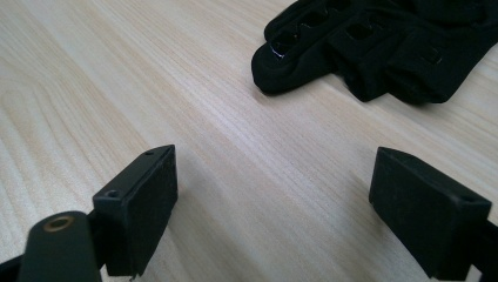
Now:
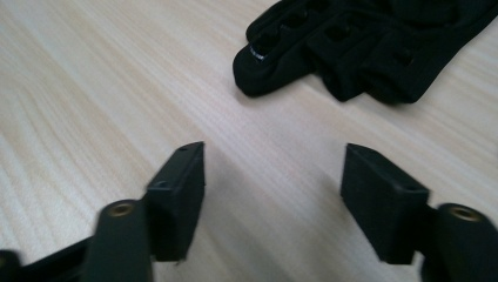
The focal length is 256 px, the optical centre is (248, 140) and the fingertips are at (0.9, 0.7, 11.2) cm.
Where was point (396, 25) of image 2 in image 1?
[421, 23]
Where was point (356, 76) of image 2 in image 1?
[381, 75]
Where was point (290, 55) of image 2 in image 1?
[311, 53]
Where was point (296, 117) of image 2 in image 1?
[317, 117]
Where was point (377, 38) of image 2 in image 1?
[402, 36]
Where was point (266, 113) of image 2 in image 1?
[285, 112]
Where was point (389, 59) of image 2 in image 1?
[416, 57]
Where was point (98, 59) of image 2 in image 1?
[114, 57]
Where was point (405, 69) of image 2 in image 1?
[434, 68]
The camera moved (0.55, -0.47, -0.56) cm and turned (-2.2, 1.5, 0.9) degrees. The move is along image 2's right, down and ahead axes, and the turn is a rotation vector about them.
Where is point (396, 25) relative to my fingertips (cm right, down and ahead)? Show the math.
Same point in image 1: (421, 23)
Lens distortion: small
With the camera's turn undone = (421, 23) rotated by (2.2, -1.5, -0.9) degrees = (413, 10)
Disparity in x = 413 - 396 = 17 px
Pixels from centre = 413 - 248 = 165 px
Depth = (focal length * move right - pixels from centre * move ahead) / disparity = (256 * 0.55 - 165 * (-0.56)) / 17 = (140.8 - (-92.4)) / 17 = 233.2 / 17 = 13.7 cm
Right of the camera = (x - centre x) * depth / focal length = (396 - 248) * 13.7 / 256 = 7.9 cm
Down from the camera = (y - centre y) * depth / focal length = (25 - 140) * 13.7 / 256 = -6.2 cm
Offset = (right, down, depth) - fingertips = (7.9, -6.2, 13.7) - (0.9, 0.7, 11.2) = (7.0, -6.9, 2.5) cm
Between the fingers? no
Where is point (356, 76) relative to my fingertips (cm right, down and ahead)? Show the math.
Same point in image 1: (381, 75)
Lens distortion: small
With the camera's turn undone = (381, 75) rotated by (2.2, -1.5, -0.9) degrees = (373, 63)
Disparity in x = 373 - 356 = 17 px
Pixels from centre = 373 - 248 = 125 px
Depth = (focal length * move right - pixels from centre * move ahead) / disparity = (256 * 0.55 - 125 * (-0.56)) / 17 = (140.8 - (-70)) / 17 = 210.8 / 17 = 12.4 cm
Right of the camera = (x - centre x) * depth / focal length = (356 - 248) * 12.4 / 256 = 5.2 cm
Down from the camera = (y - centre y) * depth / focal length = (76 - 140) * 12.4 / 256 = -3.1 cm
Offset = (right, down, depth) - fingertips = (5.2, -3.1, 12.4) - (0.9, 0.7, 11.2) = (4.3, -3.8, 1.2) cm
Between the fingers? no
